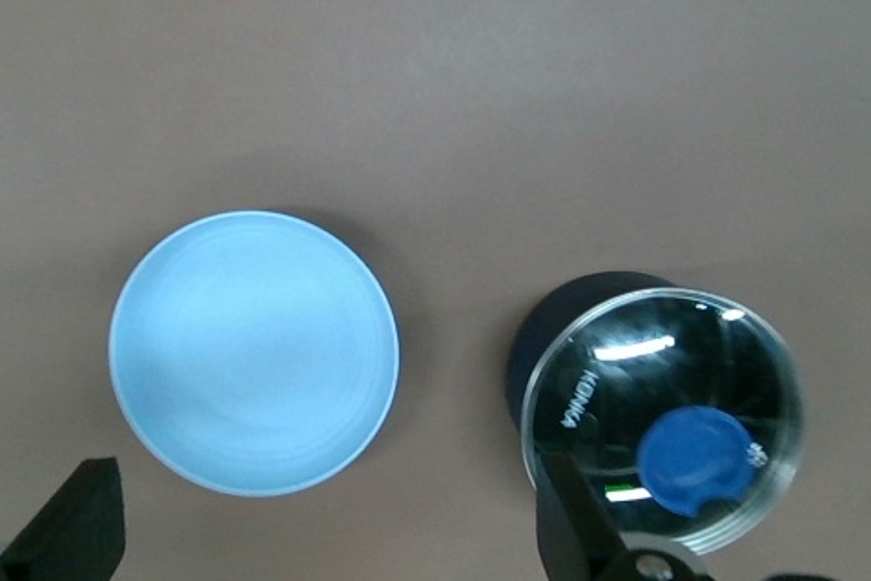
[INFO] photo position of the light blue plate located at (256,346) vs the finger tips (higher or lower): Higher.
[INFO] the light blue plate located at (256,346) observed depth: 498 millimeters.
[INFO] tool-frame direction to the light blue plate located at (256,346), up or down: Down.
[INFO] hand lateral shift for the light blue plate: Left by 71 millimeters.
